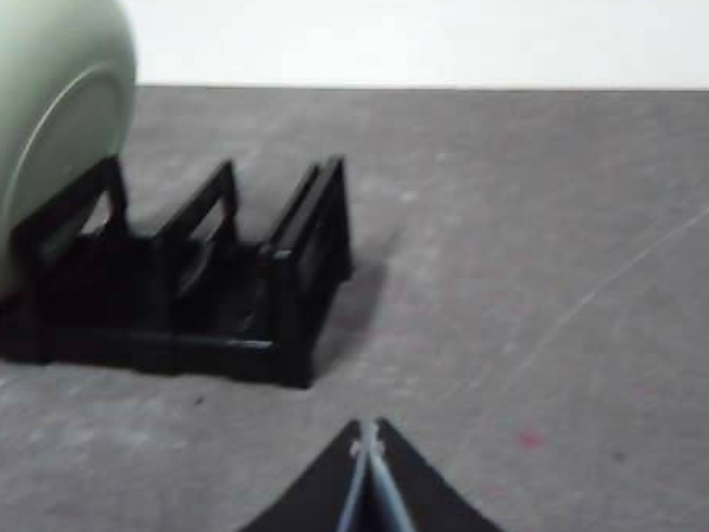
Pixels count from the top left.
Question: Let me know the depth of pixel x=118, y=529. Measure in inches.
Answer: 11.1 in.

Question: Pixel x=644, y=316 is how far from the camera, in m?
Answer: Depth: 0.386 m.

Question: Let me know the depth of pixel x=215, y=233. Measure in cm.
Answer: About 43.4 cm from the camera.

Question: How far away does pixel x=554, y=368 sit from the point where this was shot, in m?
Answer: 0.354 m, roughly.

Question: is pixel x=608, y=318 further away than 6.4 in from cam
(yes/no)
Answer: yes

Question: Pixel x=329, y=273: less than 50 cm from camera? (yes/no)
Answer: yes

